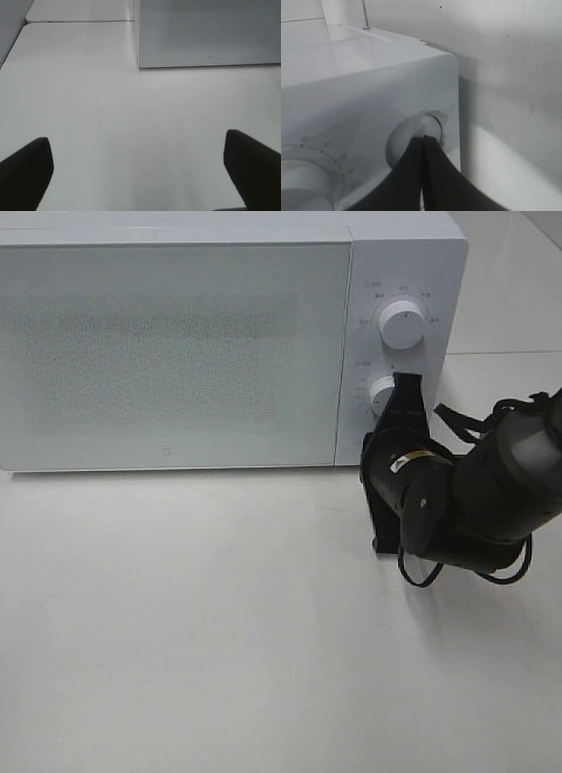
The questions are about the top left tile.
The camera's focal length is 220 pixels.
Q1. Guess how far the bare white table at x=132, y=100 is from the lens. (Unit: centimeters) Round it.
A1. Its depth is about 47 cm.

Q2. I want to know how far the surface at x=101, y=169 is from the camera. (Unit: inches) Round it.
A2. 14 in from the camera.

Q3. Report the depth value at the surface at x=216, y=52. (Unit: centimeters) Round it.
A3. Depth: 50 cm.

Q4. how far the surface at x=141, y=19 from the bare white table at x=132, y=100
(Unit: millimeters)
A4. 167 mm

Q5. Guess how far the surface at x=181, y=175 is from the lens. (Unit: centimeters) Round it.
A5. About 36 cm.

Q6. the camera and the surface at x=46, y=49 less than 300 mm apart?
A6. No.

